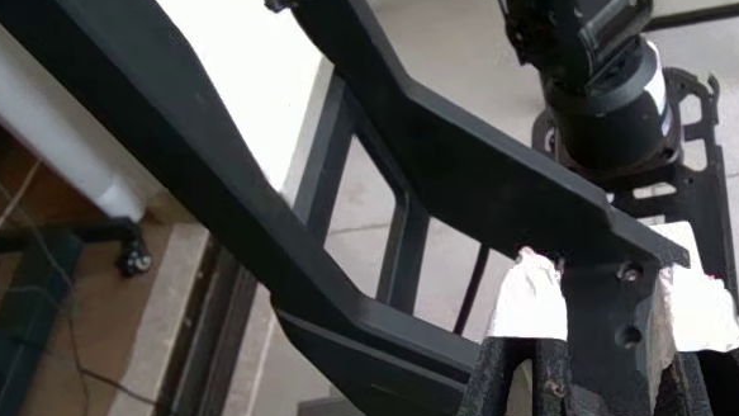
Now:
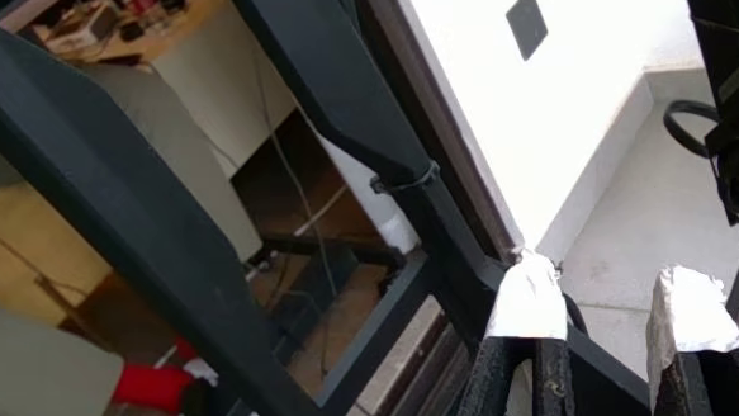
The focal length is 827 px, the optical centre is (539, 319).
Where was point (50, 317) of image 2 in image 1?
out of view
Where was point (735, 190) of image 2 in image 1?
[523, 31]
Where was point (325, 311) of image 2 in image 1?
[59, 306]
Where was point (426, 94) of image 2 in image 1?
hidden
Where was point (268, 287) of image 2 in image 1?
out of view
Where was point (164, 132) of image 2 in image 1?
out of view
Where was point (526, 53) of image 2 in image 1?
out of view
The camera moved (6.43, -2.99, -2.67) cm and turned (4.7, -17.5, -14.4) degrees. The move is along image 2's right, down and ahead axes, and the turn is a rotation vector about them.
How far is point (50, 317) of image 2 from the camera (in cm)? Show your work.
Same point in image 1: out of view, so can't triangulate
Estimated depth ~ 155.0 cm
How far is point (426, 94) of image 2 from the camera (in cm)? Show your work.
Same point in image 1: hidden, so can't triangulate
Estimated depth ~ 125.2 cm
